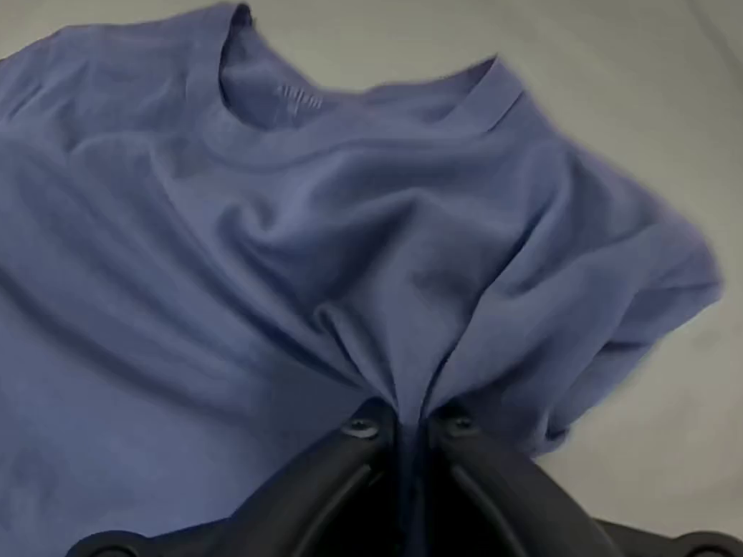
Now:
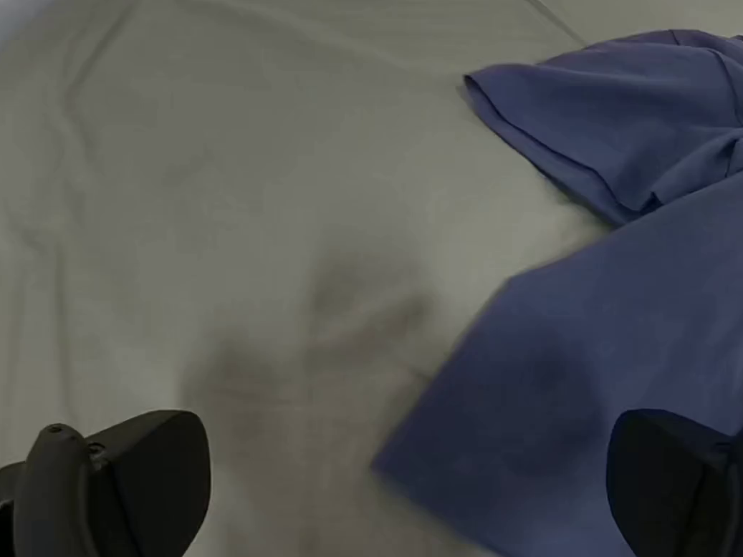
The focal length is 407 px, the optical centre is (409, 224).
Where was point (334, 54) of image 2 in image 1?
[558, 50]
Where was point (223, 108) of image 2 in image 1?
[430, 65]
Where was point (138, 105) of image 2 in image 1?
[316, 20]
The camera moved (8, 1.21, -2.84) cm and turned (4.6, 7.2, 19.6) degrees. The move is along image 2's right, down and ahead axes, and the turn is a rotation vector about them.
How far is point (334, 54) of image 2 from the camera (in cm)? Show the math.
In image 1: (558, 50)
Lens distortion: too large to triangulate
Estimated depth ≈ 27.8 cm
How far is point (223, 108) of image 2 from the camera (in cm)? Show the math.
In image 1: (430, 65)
Lens distortion: too large to triangulate
Estimated depth ≈ 24.1 cm
